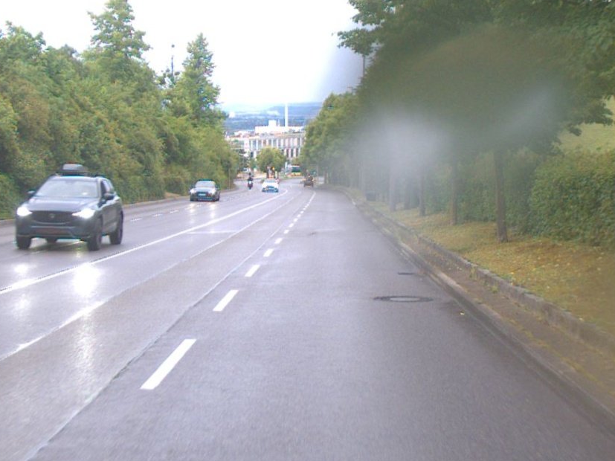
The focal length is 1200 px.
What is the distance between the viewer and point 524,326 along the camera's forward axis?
1243cm

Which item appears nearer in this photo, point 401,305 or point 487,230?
point 401,305

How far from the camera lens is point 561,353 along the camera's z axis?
10.5m

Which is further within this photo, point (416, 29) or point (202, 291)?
point (416, 29)

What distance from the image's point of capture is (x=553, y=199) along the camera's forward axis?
21.1 m

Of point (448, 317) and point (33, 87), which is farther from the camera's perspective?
point (33, 87)

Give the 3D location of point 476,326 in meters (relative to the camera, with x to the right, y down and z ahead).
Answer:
(1.93, 1.05, 13.74)

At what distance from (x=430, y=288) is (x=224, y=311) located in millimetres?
4906

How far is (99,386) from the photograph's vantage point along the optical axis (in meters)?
9.49

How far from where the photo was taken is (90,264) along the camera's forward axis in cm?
2364

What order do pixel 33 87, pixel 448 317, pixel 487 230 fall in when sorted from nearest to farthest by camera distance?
pixel 448 317
pixel 487 230
pixel 33 87

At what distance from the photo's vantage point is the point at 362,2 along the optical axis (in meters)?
22.9

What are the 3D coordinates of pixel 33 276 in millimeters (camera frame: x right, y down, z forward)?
(-4620, 743, 20380)

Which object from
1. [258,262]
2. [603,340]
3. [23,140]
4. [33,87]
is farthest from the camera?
[33,87]

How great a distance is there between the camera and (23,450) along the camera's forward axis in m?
7.17

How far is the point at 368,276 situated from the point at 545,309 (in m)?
8.65

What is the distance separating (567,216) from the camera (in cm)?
2016

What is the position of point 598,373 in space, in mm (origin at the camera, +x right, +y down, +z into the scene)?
(2252, 1053, 9289)

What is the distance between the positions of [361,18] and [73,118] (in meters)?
41.7

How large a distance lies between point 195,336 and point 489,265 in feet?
24.0

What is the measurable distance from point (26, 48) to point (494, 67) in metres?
50.0

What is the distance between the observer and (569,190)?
19.8 m

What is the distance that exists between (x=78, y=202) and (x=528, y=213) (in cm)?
1098
